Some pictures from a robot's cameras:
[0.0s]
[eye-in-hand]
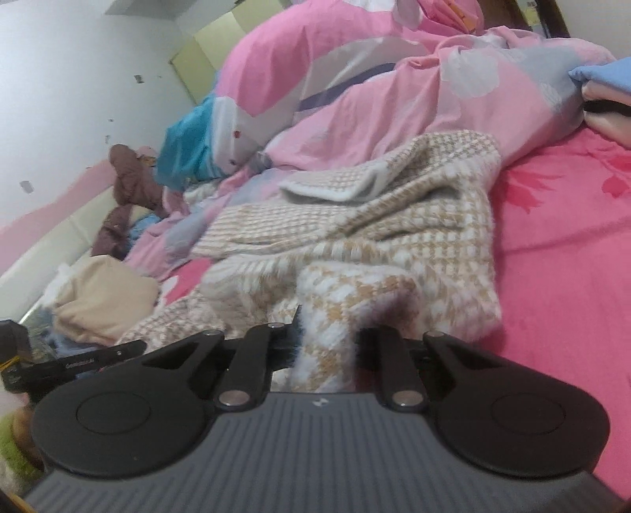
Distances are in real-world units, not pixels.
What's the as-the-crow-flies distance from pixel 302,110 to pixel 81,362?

0.632 m

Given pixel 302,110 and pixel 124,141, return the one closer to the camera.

Pixel 302,110

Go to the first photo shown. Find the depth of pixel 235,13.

1.715 m

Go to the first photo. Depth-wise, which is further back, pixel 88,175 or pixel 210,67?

Pixel 210,67

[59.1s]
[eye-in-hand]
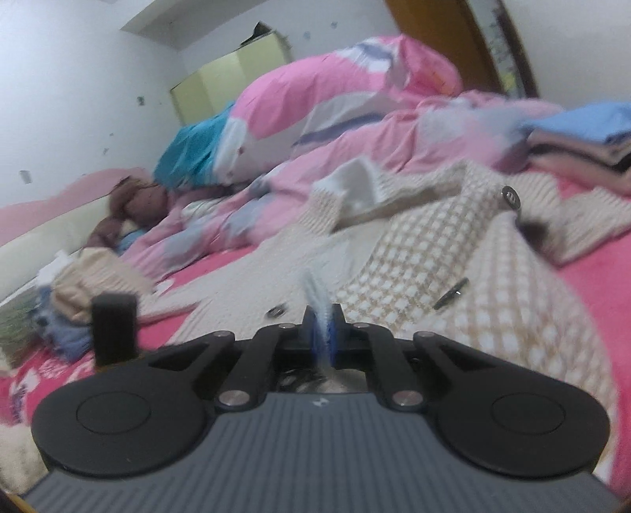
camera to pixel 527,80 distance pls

1.421 m

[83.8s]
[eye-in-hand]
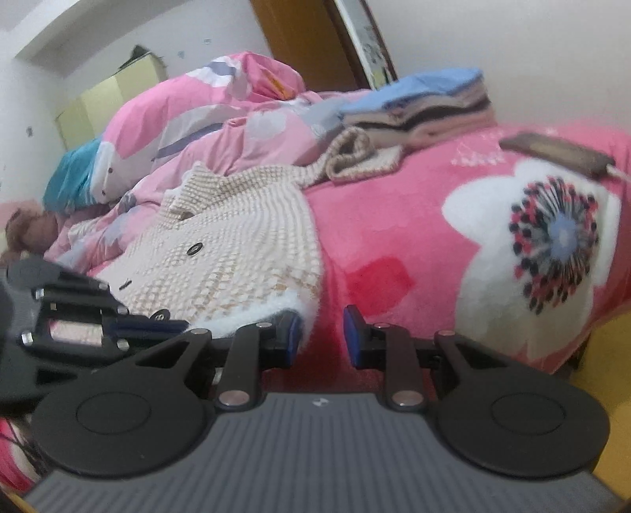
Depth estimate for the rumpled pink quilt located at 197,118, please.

0.763 m

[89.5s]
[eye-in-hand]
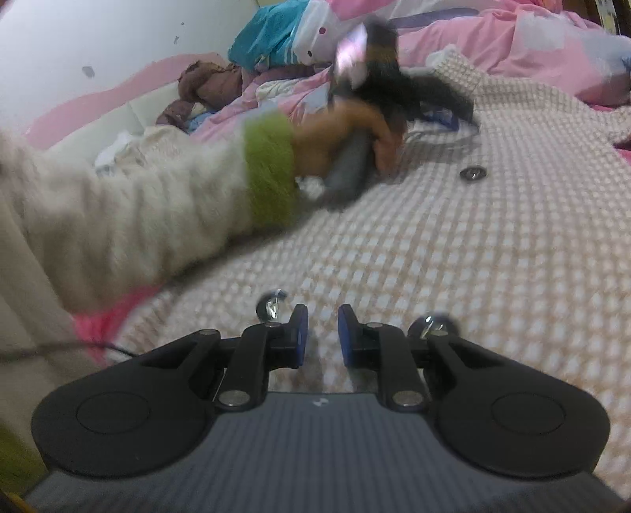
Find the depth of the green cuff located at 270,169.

0.249 m

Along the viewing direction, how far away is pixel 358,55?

0.253 m

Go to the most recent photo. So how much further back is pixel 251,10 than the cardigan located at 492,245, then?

1.734 m

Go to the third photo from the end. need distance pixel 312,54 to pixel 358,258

2.395 m

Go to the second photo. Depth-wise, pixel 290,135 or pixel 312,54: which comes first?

Pixel 290,135

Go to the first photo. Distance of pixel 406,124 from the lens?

0.427 m

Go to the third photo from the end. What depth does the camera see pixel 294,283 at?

0.445 m

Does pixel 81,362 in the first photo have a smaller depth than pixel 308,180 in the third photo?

Yes

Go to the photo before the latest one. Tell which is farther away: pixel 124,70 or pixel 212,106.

Pixel 124,70

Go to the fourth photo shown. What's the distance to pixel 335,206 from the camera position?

0.277 m

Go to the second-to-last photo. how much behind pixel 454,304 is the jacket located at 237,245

0.150 m

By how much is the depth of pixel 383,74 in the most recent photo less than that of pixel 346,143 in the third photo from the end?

0.441 m

